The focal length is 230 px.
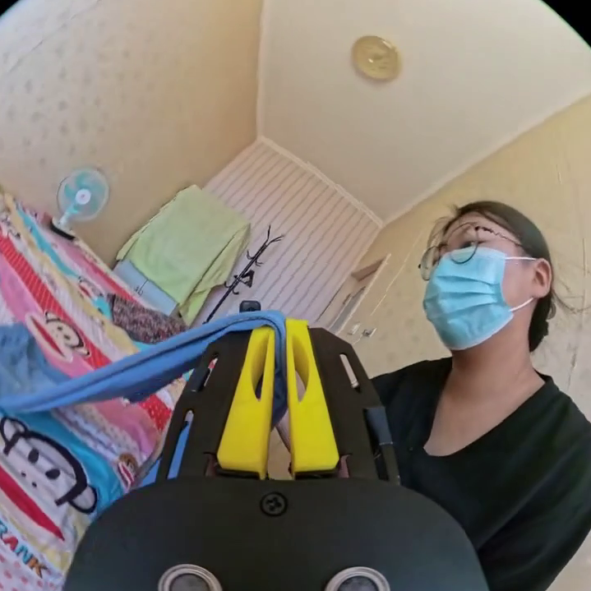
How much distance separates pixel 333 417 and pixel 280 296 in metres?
2.650

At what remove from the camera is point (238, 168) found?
2803 millimetres

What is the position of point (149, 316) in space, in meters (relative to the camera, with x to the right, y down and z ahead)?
(-0.739, 0.088, 1.029)

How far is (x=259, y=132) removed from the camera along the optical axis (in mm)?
2791

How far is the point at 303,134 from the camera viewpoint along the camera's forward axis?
2.467 metres

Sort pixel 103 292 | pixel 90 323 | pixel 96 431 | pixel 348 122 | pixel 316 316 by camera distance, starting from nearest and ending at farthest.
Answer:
1. pixel 96 431
2. pixel 90 323
3. pixel 103 292
4. pixel 348 122
5. pixel 316 316

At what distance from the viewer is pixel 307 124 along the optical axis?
229.7 cm

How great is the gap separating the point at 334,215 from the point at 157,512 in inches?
124.79

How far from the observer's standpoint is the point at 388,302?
60.95 inches

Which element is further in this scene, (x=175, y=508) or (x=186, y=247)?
(x=186, y=247)

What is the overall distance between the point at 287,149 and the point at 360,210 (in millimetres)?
1291

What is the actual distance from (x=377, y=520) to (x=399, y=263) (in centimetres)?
199.8

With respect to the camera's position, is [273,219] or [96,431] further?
[273,219]

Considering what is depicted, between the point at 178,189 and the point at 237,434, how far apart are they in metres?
2.854

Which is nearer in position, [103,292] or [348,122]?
[103,292]

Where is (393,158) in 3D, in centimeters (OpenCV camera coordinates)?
(100.8, -143.6, 207.8)

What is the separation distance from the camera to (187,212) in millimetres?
2261

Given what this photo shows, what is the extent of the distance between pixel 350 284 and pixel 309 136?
6.198 ft

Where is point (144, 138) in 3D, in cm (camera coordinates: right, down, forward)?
(-120.7, -133.9, 142.6)

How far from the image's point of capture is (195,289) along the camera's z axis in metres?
2.244

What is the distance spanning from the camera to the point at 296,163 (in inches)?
115.91

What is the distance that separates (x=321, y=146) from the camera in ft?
8.229

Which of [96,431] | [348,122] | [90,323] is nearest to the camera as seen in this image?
[96,431]
